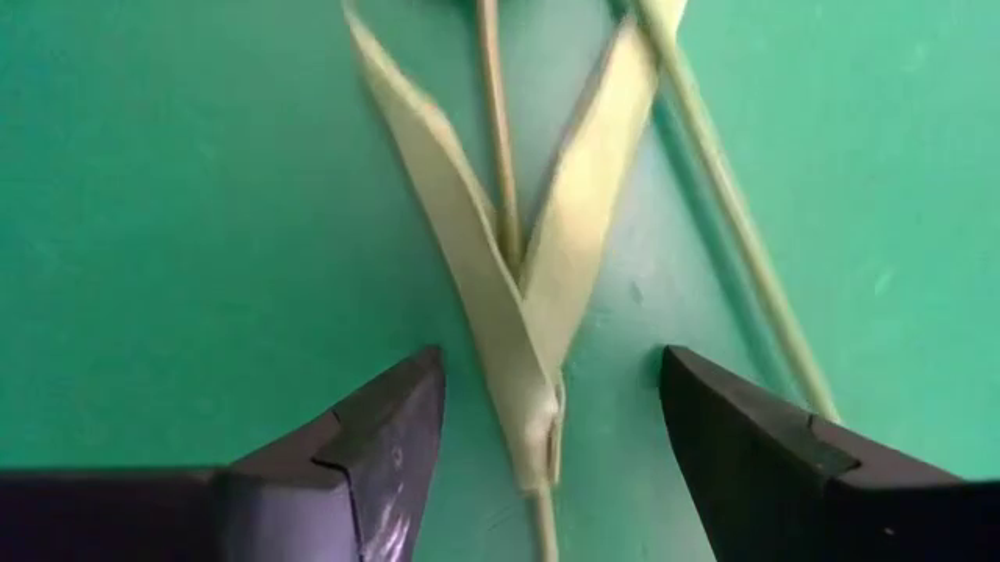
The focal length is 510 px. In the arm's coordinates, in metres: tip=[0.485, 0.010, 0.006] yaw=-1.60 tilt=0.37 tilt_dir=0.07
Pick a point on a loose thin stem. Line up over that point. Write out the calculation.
Loose thin stem: at (735, 205)
Where the gripper would land: (554, 369)
Gap right in the image ≈ 0.039 m
Gap up in the image ≈ 0.036 m
Image right, in the arm's axes = (cos(yaw), sin(yaw)) = (cos(-1.60), sin(-1.60)) = (-0.029, -1.000)
Image up, in the arm's axes = (-sin(yaw), cos(yaw)) = (1.000, -0.029)
Move = gap right * image right + gap up * image up = 0.039 * (-0.029, -1.000) + 0.036 * (1.000, -0.029) = (0.035, -0.040) m
Target = tip + move = (0.485, 0.010) + (0.035, -0.040) = (0.520, -0.030) m
Length of the move = sqrt(0.035^2 + (-0.040)^2) = 0.053 m
Already lined up (within 0.02 m)? 0.053 >= 0.02, so no
